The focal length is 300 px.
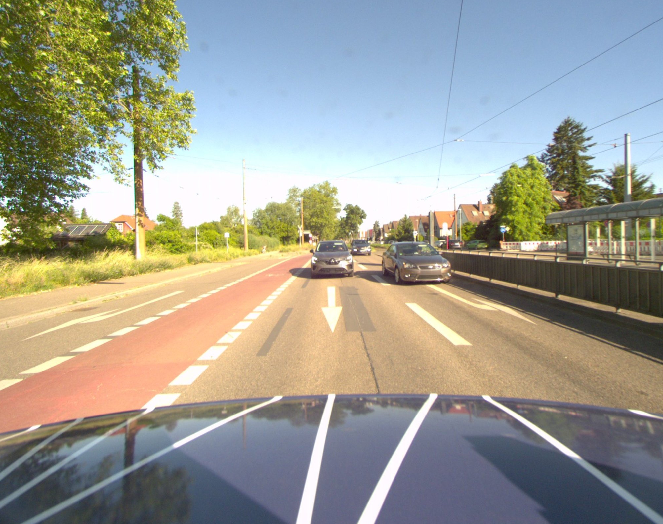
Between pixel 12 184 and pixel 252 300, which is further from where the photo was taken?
pixel 12 184

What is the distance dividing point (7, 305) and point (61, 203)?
5886mm

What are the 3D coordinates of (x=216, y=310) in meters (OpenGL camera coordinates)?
(-2.90, -1.22, -7.68)

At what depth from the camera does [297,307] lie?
7793 mm

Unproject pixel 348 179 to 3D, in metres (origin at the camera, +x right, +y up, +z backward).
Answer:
(1.91, 9.15, -32.94)

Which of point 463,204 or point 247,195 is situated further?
point 463,204

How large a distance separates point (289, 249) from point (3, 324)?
36.0 m

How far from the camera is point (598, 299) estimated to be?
5.74 metres

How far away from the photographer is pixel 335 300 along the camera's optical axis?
856cm

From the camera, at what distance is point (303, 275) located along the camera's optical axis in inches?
589

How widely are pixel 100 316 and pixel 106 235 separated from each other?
30.0 meters

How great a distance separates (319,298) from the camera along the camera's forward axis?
8.83 metres

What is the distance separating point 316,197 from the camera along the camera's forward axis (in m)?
76.9

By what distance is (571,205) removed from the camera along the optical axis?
1567 inches

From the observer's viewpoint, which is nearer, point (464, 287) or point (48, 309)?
point (48, 309)

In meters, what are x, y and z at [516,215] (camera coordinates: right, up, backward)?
(23.98, 6.08, -38.57)

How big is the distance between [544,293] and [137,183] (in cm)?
1873

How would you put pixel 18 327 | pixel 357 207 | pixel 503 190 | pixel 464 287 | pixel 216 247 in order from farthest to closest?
pixel 357 207 → pixel 503 190 → pixel 216 247 → pixel 464 287 → pixel 18 327

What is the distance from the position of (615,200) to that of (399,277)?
53087 millimetres

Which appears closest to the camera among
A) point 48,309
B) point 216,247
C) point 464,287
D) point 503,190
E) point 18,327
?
point 18,327

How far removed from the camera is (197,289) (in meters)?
11.4

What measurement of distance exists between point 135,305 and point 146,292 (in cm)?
235

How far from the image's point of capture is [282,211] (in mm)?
63091
